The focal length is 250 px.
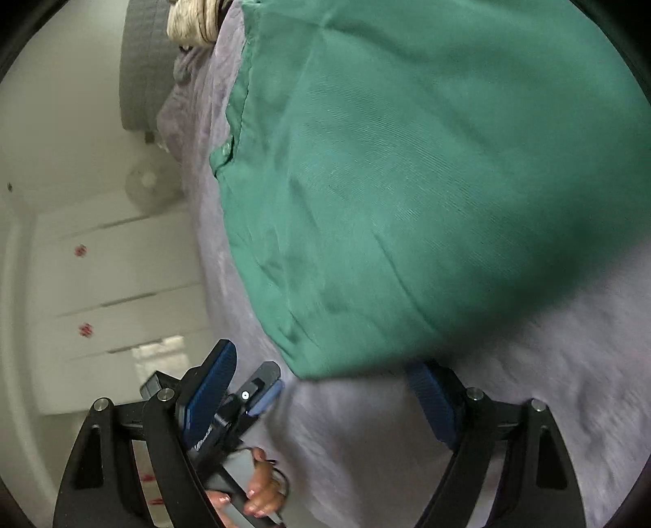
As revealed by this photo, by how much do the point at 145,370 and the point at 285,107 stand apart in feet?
5.898

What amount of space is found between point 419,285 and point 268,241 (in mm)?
134

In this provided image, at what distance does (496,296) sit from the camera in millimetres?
58

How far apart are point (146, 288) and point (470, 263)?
1.907 m

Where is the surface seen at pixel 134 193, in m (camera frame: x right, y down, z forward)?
(-1.457, -0.563, 1.444)

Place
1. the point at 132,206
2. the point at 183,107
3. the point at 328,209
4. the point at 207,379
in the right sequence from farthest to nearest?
the point at 132,206
the point at 183,107
the point at 328,209
the point at 207,379

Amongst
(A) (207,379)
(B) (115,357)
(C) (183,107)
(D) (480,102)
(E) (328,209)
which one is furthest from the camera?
(B) (115,357)

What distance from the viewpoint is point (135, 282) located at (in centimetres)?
140.3

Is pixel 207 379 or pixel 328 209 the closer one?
pixel 207 379

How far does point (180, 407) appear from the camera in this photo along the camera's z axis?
61 millimetres

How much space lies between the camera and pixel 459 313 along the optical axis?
0.224ft

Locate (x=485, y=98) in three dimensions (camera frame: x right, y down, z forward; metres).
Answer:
(0.044, -0.047, 0.047)

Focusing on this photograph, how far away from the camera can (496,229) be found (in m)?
0.053

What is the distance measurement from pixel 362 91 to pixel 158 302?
6.063 feet

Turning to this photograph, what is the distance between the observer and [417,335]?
0.276 feet

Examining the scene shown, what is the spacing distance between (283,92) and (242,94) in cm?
8.5

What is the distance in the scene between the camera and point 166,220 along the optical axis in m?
1.644

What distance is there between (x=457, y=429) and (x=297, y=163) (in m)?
0.137

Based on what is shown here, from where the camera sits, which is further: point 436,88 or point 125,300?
point 125,300

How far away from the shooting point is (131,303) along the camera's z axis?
52.87 inches

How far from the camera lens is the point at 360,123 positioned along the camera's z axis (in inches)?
3.42

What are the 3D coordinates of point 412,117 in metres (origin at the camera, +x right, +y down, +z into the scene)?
(0.029, -0.049, 0.069)
